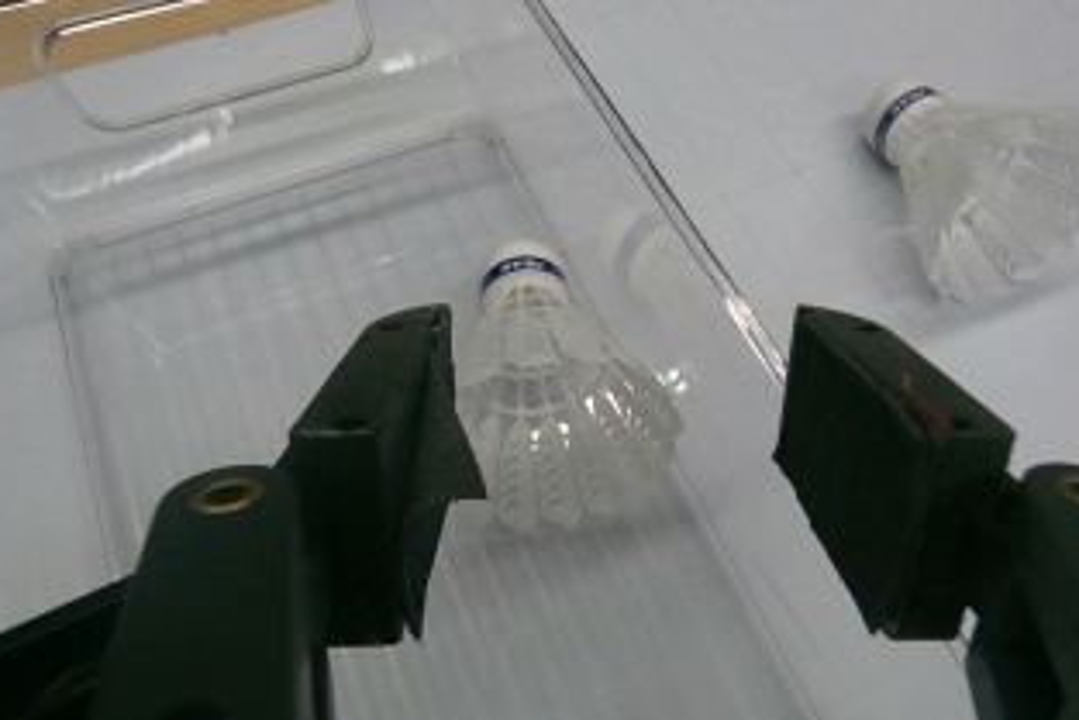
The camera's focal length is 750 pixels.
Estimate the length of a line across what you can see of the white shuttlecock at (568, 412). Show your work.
True size: about 8.0 cm
Edge pixels: (514, 243), (603, 518)
Apparent size = sqrt((603 - 514)^2 + (518 - 243)^2) = 289 px
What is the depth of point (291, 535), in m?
0.070
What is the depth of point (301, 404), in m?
0.219
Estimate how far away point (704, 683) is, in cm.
18.9
